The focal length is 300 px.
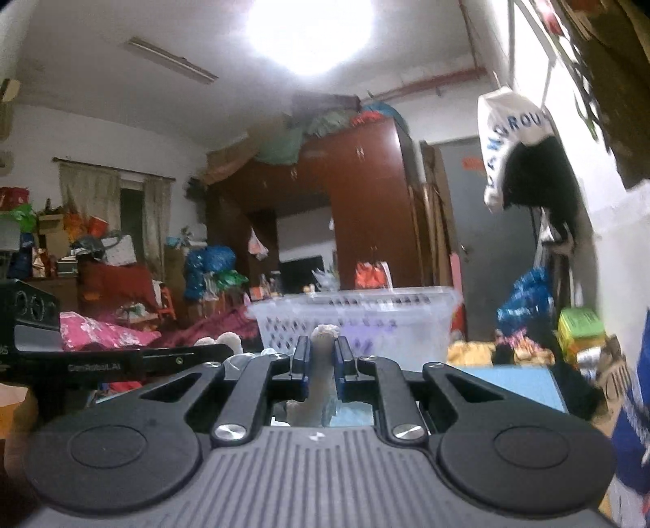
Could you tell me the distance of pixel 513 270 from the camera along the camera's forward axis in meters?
2.286

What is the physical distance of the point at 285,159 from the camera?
3.062 meters

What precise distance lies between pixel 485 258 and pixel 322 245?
70.27 inches

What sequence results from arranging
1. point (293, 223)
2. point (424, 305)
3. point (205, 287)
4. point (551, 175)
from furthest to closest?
point (293, 223)
point (205, 287)
point (551, 175)
point (424, 305)

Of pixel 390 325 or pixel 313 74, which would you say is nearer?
pixel 390 325

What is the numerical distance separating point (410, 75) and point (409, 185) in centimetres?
146.1

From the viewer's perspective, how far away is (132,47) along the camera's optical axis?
72.56 inches

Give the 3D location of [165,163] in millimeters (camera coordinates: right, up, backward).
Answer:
(-2195, 1505, -3677)

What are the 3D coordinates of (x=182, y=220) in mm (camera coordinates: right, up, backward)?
(-1936, 696, -3868)

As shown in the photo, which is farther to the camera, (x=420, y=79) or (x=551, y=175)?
(x=420, y=79)

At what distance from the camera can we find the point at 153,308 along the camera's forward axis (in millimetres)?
2996

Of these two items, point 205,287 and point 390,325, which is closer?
point 390,325

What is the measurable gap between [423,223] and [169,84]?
3136 mm

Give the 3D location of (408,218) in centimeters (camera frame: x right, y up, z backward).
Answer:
(73.6, 44.1, -247.5)

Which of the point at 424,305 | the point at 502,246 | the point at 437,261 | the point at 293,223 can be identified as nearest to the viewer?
the point at 424,305

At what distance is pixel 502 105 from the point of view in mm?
1094

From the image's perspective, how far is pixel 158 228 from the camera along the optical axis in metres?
3.567

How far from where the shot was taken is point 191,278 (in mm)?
3346

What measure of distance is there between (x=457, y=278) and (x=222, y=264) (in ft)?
7.990

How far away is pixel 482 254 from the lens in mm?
2423

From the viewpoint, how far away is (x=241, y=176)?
3446mm

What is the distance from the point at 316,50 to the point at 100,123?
9.325 feet

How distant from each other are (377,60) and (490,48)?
4.259ft
